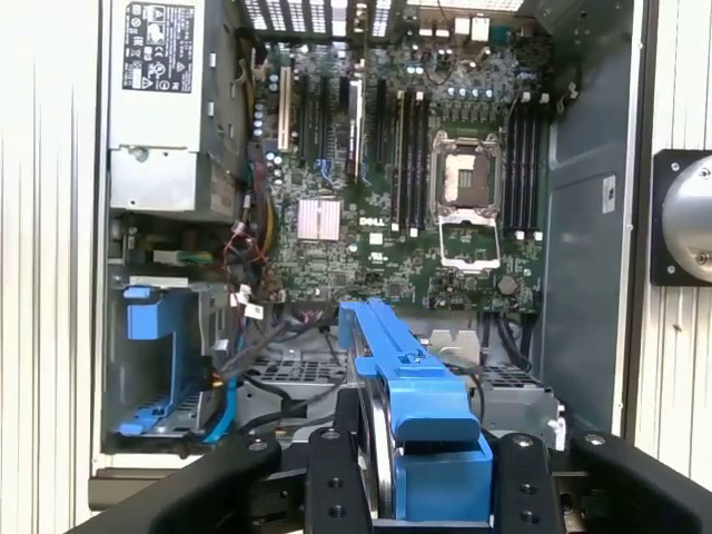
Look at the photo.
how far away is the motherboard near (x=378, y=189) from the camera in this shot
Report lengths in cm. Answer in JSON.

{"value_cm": 47.1}

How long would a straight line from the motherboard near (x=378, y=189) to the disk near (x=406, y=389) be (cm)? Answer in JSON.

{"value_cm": 38.1}

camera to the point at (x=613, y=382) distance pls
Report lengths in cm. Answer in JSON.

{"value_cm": 33.9}

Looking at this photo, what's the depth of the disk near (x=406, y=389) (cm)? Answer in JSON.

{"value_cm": 10.9}

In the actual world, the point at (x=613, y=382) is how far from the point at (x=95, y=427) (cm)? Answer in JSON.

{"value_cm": 39.6}

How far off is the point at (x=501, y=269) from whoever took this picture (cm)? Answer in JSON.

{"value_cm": 48.1}

